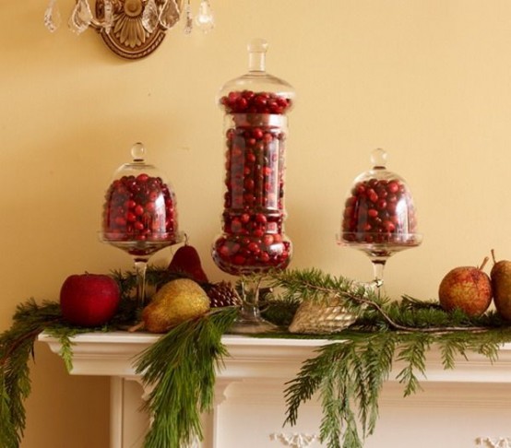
(1) is the glass pedestal stand at x=382, y=254 closer than 4.7 m to the camera
(Y/N)
Solution: Y.
(2) Camera-to-tall glass apothecary jar at x=254, y=174 range?
Solution: 1.9 m or so.
(3) What is the distance between the camera and the gold ornament at x=322, y=316?
Solution: Close to 1.8 m.
(4) What distance is the green pear at x=174, y=305 from the camera at?
Solution: About 1.8 m.
(5) Compute the depth of the glass jar lid at x=256, y=88 in camera coordinates.
Solution: I'd estimate 1.9 m.
(6) What's the spatial distance between the glass pedestal stand at x=382, y=254 and the green pear at x=174, y=305?
Solution: Best guess: 0.3 m.
